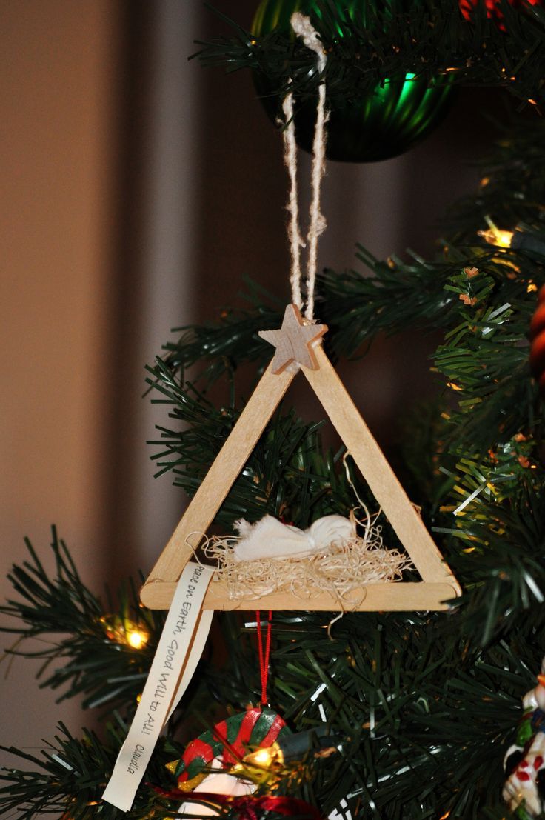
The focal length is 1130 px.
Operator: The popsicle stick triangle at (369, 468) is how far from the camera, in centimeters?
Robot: 39.2 centimeters
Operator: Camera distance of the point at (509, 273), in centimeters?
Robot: 40.7 centimeters
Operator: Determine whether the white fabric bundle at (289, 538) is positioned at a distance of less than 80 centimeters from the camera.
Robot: yes
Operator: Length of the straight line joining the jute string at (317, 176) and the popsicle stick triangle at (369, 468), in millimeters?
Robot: 109 millimeters
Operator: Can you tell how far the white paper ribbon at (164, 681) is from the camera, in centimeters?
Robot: 40.5 centimeters
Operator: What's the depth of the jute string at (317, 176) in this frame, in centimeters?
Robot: 41.3 centimeters
